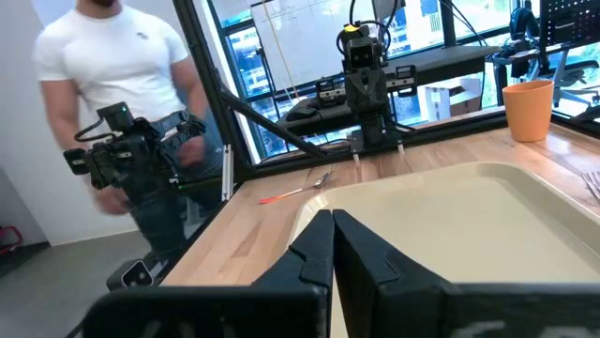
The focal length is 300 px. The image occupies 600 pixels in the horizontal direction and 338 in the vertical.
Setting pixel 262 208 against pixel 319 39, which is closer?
pixel 262 208

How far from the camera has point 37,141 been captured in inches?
94.31

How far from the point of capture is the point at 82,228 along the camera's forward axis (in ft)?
8.716

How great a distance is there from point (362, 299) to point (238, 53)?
3.566 meters

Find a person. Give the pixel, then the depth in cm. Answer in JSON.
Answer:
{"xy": [117, 61], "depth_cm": 83.6}

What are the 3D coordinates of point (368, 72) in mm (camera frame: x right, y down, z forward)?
(116, -175, 544)

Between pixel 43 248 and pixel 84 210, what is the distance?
77.4 centimetres

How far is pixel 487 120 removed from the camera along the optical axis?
2.335ft

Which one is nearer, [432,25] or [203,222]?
[203,222]

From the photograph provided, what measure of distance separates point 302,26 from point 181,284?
3.093m

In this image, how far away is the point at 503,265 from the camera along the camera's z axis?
0.316 m

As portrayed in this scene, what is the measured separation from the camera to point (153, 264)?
46.8 cm

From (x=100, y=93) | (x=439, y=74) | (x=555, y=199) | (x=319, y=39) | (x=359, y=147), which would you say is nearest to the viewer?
(x=555, y=199)

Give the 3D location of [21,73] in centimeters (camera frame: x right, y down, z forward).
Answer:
(-207.3, -70.7, 220.8)

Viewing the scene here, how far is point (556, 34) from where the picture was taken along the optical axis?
2049mm

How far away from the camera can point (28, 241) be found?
2.833 m

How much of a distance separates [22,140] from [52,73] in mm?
2258

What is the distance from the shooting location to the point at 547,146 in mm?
539
